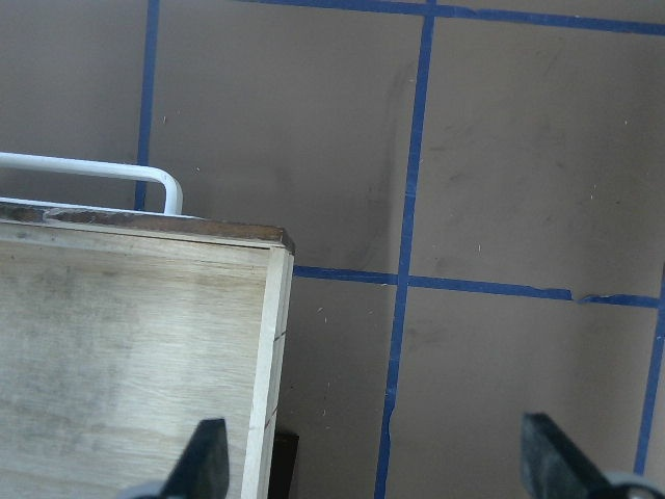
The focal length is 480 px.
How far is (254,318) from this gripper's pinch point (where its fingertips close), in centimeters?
18.6

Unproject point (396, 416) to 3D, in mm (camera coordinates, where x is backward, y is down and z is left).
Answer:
(-445, 152, -58)

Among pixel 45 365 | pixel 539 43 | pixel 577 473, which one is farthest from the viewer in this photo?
pixel 539 43

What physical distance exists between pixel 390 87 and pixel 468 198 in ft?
0.39

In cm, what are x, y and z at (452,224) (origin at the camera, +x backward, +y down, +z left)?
(-43.0, -2.5, -10.6)

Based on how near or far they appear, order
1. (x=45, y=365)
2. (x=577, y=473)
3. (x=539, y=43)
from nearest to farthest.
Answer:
(x=577, y=473), (x=45, y=365), (x=539, y=43)

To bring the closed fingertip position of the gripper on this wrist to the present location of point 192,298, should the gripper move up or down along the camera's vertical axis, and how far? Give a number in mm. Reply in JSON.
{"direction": "up", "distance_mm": 25}

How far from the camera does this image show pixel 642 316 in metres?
0.43

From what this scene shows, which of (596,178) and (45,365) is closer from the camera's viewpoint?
(45,365)

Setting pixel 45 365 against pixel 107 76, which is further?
pixel 107 76

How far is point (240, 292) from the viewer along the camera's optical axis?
33.4 centimetres

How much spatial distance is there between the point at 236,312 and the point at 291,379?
0.450 ft

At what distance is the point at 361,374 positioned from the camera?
17.43 inches

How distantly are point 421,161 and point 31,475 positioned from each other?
0.38 metres

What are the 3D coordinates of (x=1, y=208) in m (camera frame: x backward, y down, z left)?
(-0.286, -0.026, 0.198)

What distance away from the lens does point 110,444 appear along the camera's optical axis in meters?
0.33

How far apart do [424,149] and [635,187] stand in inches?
7.45

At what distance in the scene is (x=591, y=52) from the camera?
416 millimetres

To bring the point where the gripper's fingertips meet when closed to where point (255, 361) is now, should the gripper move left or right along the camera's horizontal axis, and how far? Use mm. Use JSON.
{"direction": "left", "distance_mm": 66}

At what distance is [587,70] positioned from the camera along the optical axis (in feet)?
1.37

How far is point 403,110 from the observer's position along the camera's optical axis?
423 millimetres

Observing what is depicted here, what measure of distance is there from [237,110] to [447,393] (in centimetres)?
31.8

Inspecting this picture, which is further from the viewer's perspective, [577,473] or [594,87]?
[594,87]

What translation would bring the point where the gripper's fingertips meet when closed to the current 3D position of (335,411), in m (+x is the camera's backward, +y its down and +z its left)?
(-0.286, 0.090, 0.011)

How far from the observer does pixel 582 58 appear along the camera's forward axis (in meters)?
0.42

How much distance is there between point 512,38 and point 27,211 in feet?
1.30

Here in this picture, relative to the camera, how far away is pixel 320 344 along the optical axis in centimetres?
44.1
